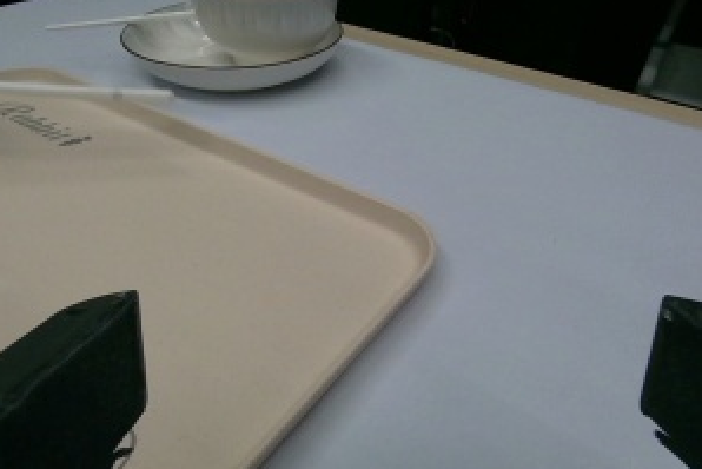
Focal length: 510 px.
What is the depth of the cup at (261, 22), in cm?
38.4
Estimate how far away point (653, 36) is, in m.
1.611
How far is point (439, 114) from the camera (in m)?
0.366
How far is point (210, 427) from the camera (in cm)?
18.2
